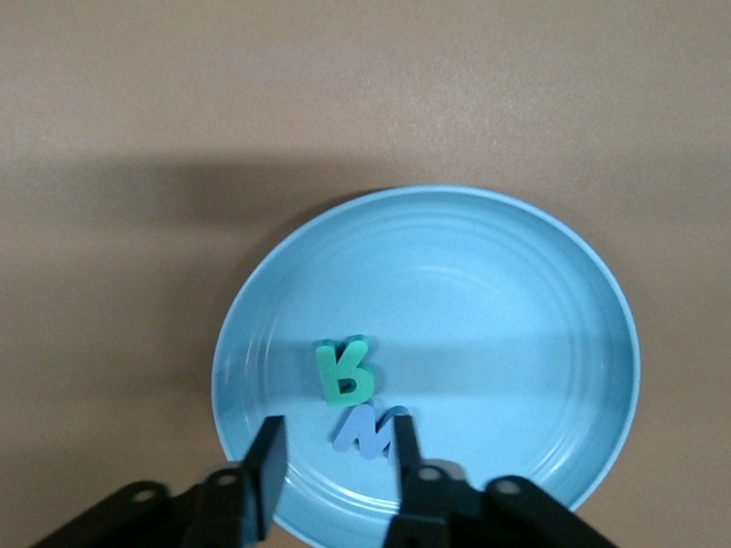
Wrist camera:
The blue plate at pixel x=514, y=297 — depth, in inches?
approx. 8in
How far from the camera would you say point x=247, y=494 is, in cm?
approx. 11cm
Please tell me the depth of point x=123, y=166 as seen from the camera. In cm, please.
approx. 20cm
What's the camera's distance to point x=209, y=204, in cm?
approx. 20cm
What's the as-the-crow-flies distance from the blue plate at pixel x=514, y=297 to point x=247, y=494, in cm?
approx. 15cm
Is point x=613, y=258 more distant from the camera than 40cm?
no
